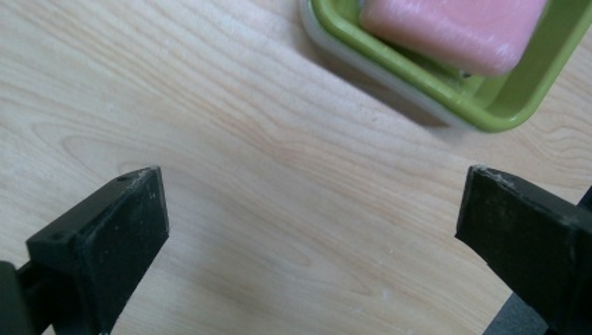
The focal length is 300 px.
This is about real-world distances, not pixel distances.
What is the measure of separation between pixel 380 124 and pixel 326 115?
0.03m

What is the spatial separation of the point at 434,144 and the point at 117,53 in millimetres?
184

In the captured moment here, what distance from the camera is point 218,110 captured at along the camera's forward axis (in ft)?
0.55

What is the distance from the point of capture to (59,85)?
0.15m

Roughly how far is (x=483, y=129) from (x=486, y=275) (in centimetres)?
12.3

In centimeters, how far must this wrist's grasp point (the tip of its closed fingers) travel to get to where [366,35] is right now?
7.1

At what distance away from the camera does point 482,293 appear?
21.8 cm

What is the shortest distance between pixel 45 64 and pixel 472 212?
0.645ft

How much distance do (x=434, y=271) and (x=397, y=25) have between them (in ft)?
0.53

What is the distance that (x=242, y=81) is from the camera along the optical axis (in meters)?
0.17

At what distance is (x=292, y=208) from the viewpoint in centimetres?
18.5

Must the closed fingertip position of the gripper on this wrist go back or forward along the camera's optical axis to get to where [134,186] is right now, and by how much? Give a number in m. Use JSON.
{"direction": "back", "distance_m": 0.043}

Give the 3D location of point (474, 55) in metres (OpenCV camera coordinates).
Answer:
(0.080, -0.050, 0.135)

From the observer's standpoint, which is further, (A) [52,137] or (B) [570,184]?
(B) [570,184]

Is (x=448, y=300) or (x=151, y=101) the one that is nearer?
(x=151, y=101)

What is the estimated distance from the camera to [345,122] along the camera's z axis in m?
0.18

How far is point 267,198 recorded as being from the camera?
0.18 metres

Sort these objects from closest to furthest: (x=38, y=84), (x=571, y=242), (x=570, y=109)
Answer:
(x=571, y=242), (x=38, y=84), (x=570, y=109)

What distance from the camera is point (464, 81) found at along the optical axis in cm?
16.7

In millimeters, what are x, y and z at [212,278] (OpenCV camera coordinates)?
(-51, 69, 188)

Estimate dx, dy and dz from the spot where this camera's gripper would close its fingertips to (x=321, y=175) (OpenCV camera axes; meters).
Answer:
(0.007, -0.002, 0.070)

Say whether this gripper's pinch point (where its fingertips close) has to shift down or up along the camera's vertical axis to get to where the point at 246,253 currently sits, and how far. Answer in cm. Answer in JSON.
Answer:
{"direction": "down", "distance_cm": 4.7}

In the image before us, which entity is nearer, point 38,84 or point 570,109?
point 38,84

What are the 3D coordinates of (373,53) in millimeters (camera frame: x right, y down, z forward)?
(35, -50, 134)

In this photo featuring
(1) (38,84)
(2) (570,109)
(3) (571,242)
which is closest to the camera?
(3) (571,242)

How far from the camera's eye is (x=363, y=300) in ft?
0.68

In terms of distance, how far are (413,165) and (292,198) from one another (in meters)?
0.08
